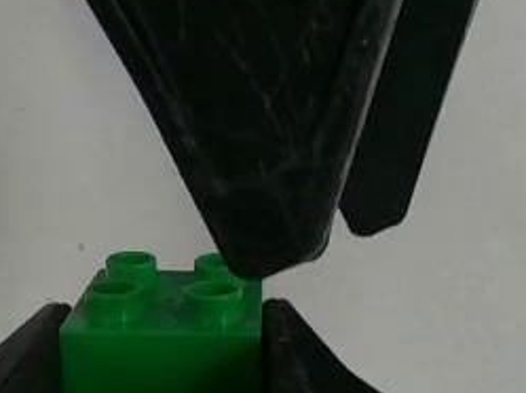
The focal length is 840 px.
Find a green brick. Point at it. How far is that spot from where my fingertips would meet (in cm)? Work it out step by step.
Where the fingertips would meet: pixel (169, 323), depth ≈ 14.9 cm
Green brick: pixel (159, 345), depth ≈ 12.9 cm
Forward = object depth − fingertip depth = 12.9 − 14.9 = -2.0 cm
Right of the fingertips ≈ -0.1 cm
Down from the fingertips ≈ 0.1 cm
Straight-line distance = √(forward² + right² + down²) = √((-2.0)² + (-0.1)² + 0.1²) = 2.0 cm
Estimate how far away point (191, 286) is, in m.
0.14
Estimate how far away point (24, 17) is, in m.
0.47
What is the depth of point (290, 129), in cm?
10.4
